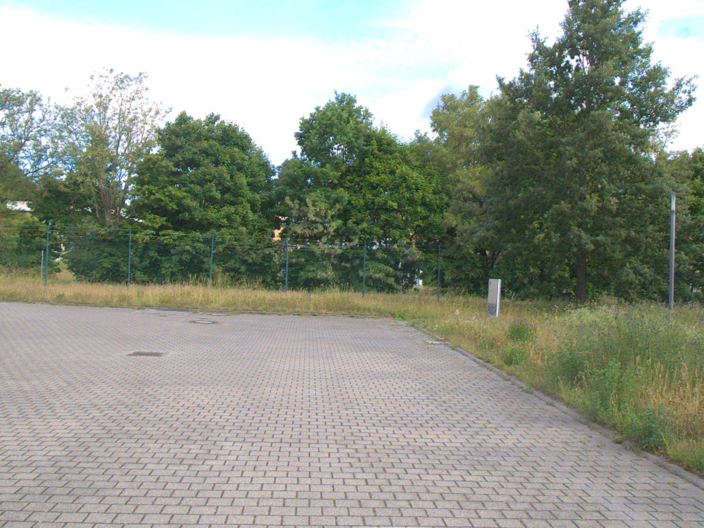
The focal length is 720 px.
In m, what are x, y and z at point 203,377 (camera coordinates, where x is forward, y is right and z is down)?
(10.17, -2.09, 1.52)

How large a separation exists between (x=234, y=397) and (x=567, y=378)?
13.2 ft

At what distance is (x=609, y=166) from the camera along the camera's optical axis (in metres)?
26.5

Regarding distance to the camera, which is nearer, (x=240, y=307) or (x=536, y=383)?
(x=536, y=383)

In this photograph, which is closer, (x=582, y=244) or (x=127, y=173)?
(x=582, y=244)

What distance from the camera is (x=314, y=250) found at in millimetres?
40500

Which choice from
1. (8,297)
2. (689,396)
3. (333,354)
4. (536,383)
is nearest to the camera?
(689,396)

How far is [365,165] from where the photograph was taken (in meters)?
41.3

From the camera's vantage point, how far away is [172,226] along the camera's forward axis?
39.7 metres

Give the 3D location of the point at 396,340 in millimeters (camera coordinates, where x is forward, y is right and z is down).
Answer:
(15751, 960, 1584)

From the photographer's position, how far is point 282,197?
137 ft

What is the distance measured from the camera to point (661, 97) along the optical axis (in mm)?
25734

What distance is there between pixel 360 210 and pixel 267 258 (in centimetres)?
588

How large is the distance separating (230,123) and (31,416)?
35.9m

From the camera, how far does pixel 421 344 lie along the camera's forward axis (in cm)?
1478

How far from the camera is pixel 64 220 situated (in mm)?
41928

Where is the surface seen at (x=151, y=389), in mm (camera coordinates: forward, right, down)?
(8949, -2481, 1483)

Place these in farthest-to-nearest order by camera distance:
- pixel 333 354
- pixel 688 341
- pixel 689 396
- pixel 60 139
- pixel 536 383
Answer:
pixel 60 139
pixel 333 354
pixel 536 383
pixel 688 341
pixel 689 396

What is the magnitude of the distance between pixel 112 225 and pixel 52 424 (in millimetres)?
34723

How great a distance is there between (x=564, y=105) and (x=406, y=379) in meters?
18.3

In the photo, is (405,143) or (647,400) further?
(405,143)

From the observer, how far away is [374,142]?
137 feet

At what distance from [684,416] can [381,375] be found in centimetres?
470
